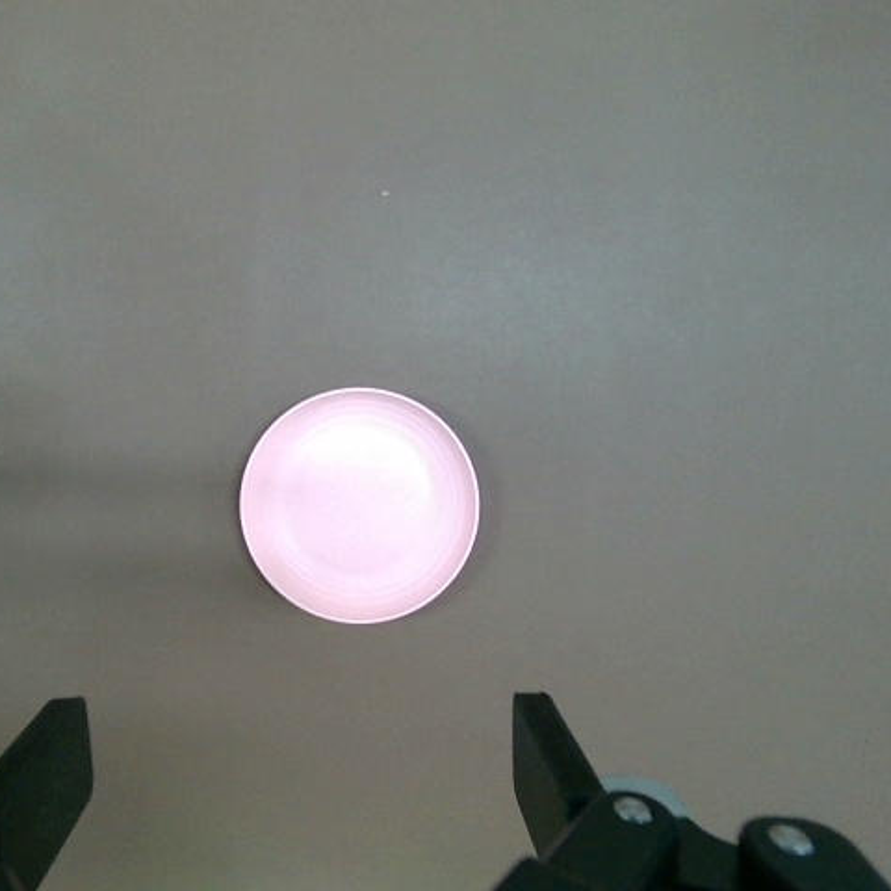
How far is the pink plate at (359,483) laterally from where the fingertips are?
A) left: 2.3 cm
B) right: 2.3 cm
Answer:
B
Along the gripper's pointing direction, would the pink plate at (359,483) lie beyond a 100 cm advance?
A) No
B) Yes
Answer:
A
